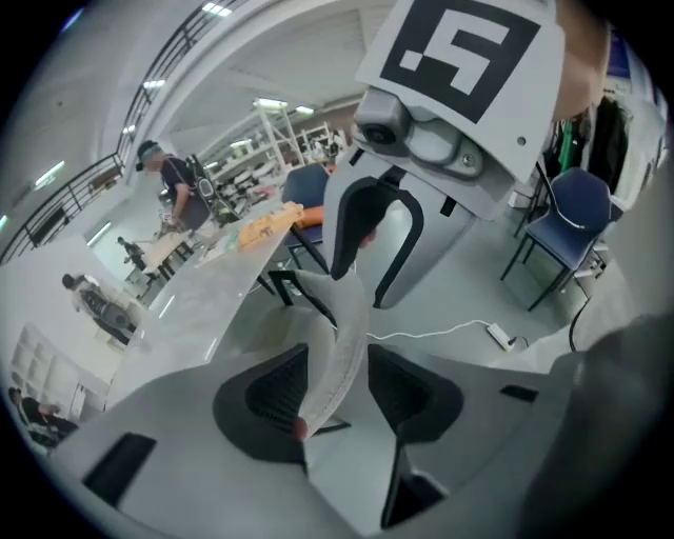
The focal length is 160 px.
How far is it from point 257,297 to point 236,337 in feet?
1.396

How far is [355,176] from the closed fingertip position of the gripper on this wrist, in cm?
12.7

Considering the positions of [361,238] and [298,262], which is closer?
[361,238]

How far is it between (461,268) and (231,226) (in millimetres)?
1538

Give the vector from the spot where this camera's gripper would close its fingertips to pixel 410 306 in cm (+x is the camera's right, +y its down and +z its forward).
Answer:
(44.3, 20.3, 84.9)

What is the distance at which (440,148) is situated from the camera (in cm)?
7.2

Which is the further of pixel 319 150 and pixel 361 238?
pixel 319 150

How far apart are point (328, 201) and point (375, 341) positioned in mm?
914

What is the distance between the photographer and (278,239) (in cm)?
48.0

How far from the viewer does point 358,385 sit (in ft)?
2.373

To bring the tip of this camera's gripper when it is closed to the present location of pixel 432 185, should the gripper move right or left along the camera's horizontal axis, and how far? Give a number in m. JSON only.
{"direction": "right", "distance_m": 0.057}

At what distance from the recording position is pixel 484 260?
3.324ft

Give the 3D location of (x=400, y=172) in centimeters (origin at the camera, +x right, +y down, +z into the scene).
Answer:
(4.6, -7.2, 10.6)

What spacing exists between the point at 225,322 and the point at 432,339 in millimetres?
952

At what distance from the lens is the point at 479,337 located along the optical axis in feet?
2.255

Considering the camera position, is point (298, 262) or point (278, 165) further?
point (278, 165)

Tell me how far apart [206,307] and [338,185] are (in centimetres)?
43.5

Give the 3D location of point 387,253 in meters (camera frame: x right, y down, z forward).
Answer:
(0.427, -0.127, 1.408)

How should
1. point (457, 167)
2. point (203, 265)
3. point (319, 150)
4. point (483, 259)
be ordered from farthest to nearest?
point (319, 150)
point (483, 259)
point (203, 265)
point (457, 167)

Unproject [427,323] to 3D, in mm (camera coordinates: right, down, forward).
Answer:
(517, 338, 849)

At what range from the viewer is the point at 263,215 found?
59.9 centimetres

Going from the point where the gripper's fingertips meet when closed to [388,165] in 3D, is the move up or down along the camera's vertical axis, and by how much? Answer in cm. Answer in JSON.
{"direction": "up", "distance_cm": 13.0}

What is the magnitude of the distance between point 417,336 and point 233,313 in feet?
2.953

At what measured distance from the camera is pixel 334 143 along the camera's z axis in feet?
14.532

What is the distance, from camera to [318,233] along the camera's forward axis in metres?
1.047

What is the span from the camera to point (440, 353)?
71.3 centimetres

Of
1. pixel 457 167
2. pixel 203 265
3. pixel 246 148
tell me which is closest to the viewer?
pixel 457 167
